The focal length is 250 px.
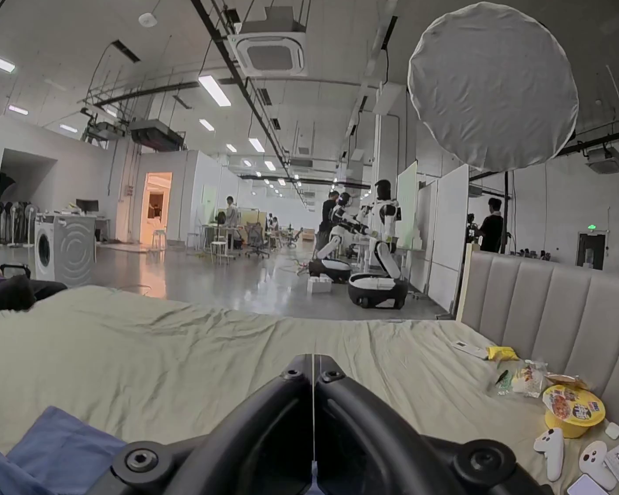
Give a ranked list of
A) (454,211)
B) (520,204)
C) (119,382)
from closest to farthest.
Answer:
(119,382) < (454,211) < (520,204)

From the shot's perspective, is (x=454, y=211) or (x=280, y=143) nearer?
(x=454, y=211)

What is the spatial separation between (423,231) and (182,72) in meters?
6.188

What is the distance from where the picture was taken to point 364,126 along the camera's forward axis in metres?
6.494

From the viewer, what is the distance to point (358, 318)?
8.014 ft

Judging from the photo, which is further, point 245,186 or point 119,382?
point 245,186

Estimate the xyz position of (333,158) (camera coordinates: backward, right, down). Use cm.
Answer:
(-753.3, 74.1, -283.3)

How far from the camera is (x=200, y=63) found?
415.3 cm

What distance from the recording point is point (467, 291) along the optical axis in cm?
98.8

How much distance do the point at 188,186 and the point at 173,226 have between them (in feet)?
3.979

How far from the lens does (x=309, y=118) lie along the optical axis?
7.028 meters

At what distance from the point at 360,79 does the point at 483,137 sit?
18.437 feet

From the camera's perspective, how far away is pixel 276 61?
285.2 cm

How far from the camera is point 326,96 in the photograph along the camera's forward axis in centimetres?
605.5

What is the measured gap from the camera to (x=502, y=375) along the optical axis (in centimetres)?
51.6

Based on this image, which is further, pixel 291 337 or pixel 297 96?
pixel 297 96

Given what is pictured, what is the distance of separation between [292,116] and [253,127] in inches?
49.38

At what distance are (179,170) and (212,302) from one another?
5.420 meters

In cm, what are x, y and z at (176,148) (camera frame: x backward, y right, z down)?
(-636.8, -396.6, -293.8)

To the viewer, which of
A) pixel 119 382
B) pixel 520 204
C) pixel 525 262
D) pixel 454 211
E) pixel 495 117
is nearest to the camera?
pixel 119 382

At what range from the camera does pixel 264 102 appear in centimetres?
660.4

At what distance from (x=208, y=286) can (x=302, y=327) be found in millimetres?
2758

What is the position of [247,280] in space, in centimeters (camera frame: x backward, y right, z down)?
(-390.3, -100.3, 52.7)
